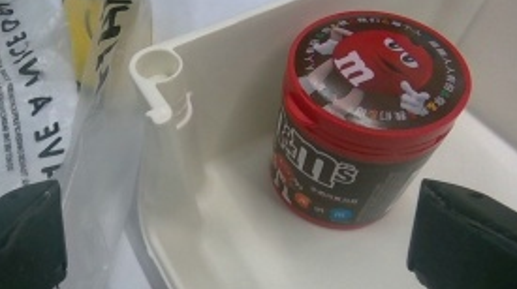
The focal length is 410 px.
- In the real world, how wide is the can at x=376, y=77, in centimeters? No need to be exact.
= 6
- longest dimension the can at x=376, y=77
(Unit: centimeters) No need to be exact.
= 9
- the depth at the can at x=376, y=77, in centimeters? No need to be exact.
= 14
